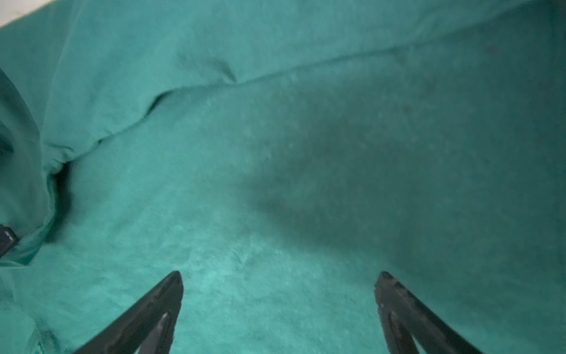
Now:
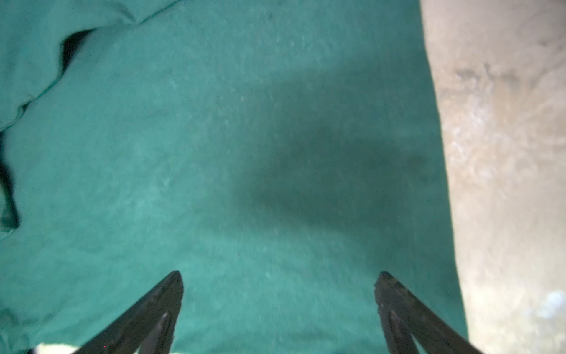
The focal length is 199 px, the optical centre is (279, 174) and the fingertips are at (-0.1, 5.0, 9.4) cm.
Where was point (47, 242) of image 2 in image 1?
[102, 279]
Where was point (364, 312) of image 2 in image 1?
out of view
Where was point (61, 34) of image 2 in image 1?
[158, 88]
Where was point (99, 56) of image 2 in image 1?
[187, 107]
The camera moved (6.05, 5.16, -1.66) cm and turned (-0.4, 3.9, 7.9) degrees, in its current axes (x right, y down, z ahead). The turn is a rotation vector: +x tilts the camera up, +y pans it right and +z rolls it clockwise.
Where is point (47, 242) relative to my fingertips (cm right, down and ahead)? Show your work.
Match in image 1: (102, 279)
Lens distortion: small
Corrected for the turn = (102, 279) rotated by (0.4, -3.9, -7.9) degrees = (95, 309)
Shift in y = 309 - 242 = 67 px
Pixels from centre = 309 - 174 = 135 px
Depth = (focal length · move down - pixels from centre · move ahead) / shift = (199 · 5.16 - 135 · (-1.66)) / 67 = (1026.84 - (-224.1)) / 67 = 1250.94 / 67 = 18.7 cm
Right of the camera ≈ -22.0 cm
Down from the camera ≈ 5.9 cm
Offset = (right, down, depth) - fingertips = (-22.0, 5.9, 18.7) - (-0.1, 5.0, 9.4) = (-21.9, 0.9, 9.3) cm
Is that point where the fingertips would close? no
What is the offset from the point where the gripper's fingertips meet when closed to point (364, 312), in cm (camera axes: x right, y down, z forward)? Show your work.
Match in image 1: out of view, so can't triangulate
Estimated depth ≈ 12.5 cm
Right of the camera ≈ 5.3 cm
Down from the camera ≈ 8.1 cm
Offset = (right, down, depth) - fingertips = (5.3, 8.1, 12.5) - (-0.1, 5.0, 9.4) = (5.4, 3.1, 3.1) cm
Is that point where the fingertips would close? no
